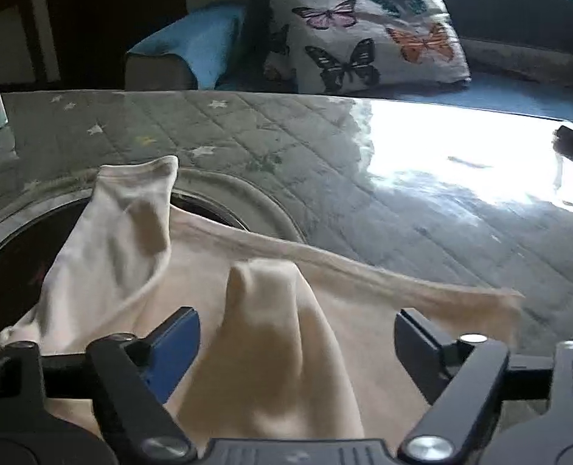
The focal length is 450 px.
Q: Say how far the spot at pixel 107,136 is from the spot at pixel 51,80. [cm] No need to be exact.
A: 230 centimetres
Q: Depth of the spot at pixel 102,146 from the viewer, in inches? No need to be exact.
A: 18 inches
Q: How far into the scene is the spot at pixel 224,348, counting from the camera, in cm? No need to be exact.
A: 21 centimetres
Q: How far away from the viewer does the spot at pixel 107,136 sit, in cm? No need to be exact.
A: 48 centimetres
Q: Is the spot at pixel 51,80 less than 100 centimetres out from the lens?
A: no
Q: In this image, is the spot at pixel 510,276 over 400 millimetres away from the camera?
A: no
